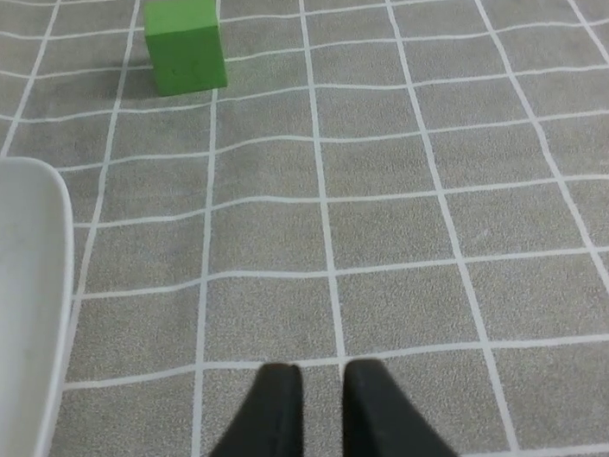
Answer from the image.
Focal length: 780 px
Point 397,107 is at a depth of 14.7 inches.
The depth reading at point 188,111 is 15.1 inches.
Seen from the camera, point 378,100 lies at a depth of 14.8 inches.
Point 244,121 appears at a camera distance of 14.6 inches.
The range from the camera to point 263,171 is 13.4 inches.
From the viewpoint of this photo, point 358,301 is 11.3 inches away.
